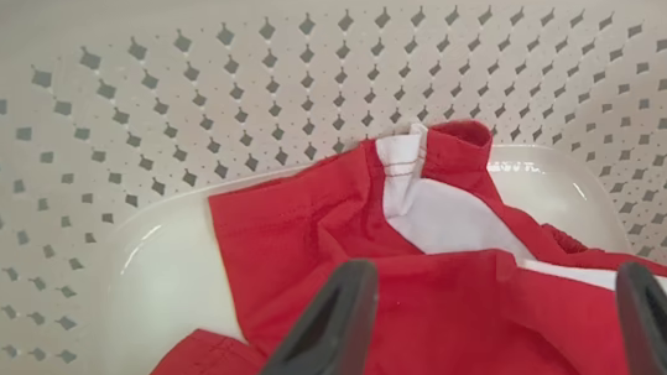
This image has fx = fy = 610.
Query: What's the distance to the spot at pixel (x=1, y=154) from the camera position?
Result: 22.0 cm
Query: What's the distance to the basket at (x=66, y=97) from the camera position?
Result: 22.3 cm
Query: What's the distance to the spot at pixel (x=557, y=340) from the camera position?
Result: 21.0 cm
